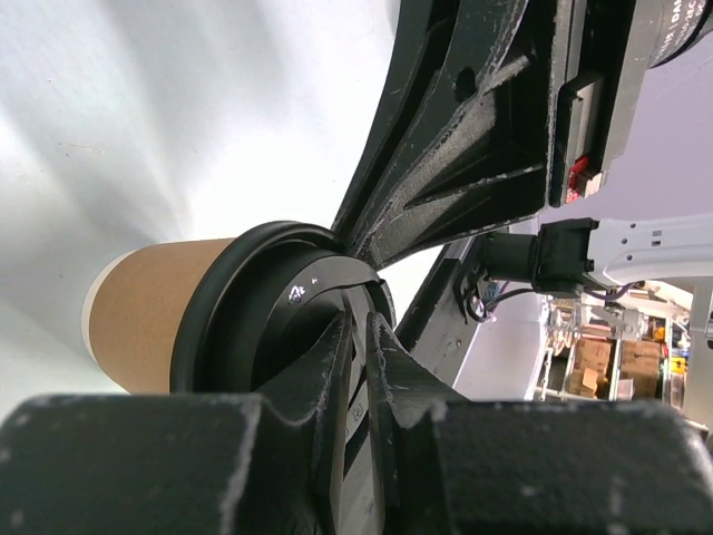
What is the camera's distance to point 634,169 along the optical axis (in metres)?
0.722

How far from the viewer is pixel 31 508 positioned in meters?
0.030

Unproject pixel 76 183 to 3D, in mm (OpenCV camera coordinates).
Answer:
(-110, -34, 167)

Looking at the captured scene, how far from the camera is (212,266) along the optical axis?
11.9 cm

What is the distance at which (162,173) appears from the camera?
0.196 metres

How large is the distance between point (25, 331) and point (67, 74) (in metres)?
0.097

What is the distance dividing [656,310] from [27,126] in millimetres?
1572

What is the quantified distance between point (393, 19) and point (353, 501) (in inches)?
15.51

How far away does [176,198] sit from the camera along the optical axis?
20.3cm

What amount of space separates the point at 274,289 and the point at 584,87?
0.334 feet

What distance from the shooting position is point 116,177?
7.06 inches

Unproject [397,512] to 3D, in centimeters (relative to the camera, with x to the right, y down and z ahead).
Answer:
(0.6, 3.7, 6.6)

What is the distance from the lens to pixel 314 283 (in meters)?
0.130

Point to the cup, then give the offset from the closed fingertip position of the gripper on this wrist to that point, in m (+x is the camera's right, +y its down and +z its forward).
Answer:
(146, 315), offset (-0.064, -0.004, -0.015)

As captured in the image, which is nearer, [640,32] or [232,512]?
[232,512]

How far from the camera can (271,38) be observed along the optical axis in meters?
0.242

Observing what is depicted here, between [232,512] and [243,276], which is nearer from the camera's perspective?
[232,512]

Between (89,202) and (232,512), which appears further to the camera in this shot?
(89,202)
